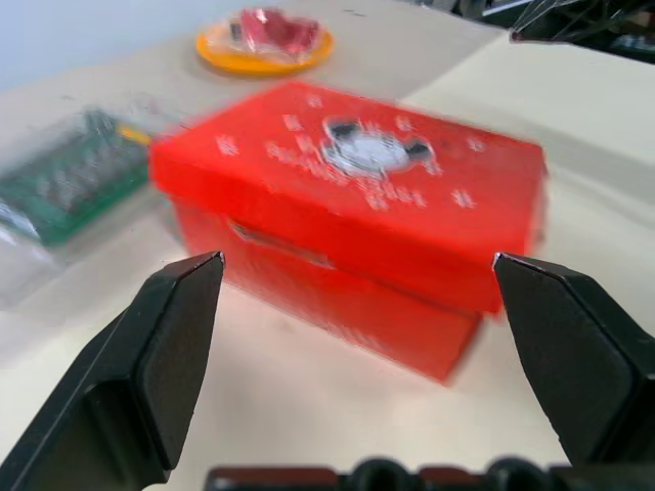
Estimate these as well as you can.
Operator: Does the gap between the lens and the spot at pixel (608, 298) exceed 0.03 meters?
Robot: Yep.
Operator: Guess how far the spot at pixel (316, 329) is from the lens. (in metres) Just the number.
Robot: 0.268
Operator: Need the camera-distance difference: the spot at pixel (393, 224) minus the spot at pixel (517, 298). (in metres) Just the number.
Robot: 0.099
